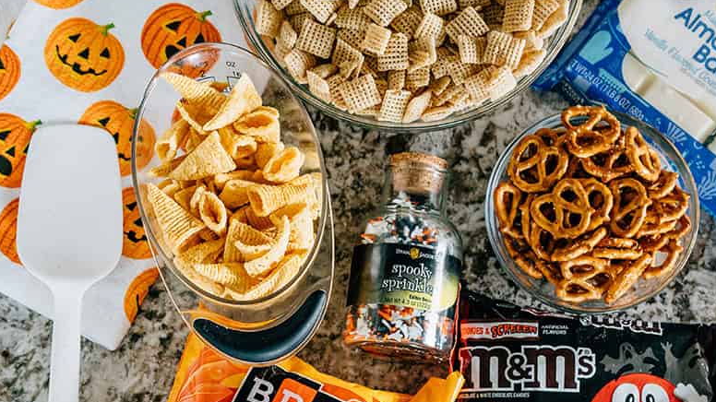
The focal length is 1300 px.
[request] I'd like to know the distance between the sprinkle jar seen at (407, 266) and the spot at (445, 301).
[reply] roughly 0.030 m
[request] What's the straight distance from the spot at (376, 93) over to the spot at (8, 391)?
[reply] roughly 0.288 m
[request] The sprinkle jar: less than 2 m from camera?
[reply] yes
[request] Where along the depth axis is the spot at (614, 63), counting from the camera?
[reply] roughly 0.782 m
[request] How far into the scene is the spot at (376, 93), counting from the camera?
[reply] roughly 0.724 m
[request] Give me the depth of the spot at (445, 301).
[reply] roughly 0.739 m
